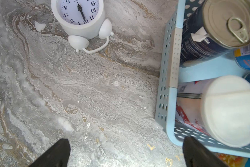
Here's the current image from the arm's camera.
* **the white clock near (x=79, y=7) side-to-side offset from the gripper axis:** Left 8.1 centimetres.
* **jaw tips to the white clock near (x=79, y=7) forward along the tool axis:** 17.2 centimetres.
